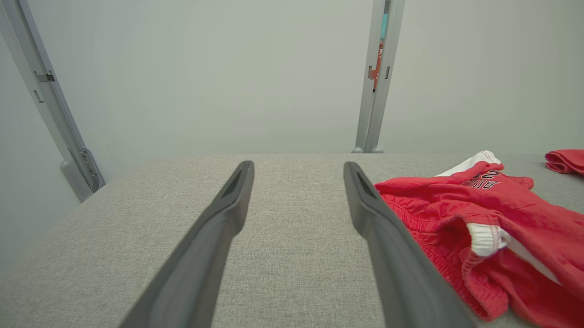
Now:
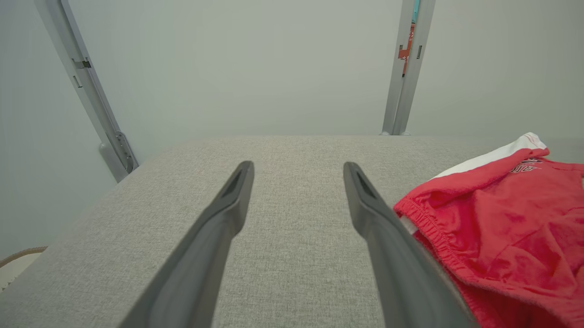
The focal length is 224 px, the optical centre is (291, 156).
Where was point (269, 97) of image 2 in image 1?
[243, 113]
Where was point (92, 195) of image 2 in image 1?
[52, 216]
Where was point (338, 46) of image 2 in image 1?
[311, 65]
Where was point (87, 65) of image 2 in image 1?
[51, 79]
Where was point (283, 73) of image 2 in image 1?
[257, 90]
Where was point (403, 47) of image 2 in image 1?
[372, 68]
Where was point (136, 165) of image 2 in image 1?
[102, 183]
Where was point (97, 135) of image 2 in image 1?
[59, 152]
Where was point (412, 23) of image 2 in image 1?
[381, 41]
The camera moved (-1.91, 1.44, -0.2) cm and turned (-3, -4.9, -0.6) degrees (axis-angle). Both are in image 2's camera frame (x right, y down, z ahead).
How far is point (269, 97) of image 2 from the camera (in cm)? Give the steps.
In image 1: (243, 113)
Lens distortion: small
Corrected for the turn = (243, 113) rotated by (3, 4.9, 0.6) degrees = (263, 101)
Shift in x = 263 - 269 = -6 px, too small to triangulate
Depth by eye ≈ 71.7 cm
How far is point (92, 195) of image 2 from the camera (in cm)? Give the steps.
In image 1: (52, 216)
Lens distortion: too large to triangulate
Depth by eye ≈ 70.9 cm
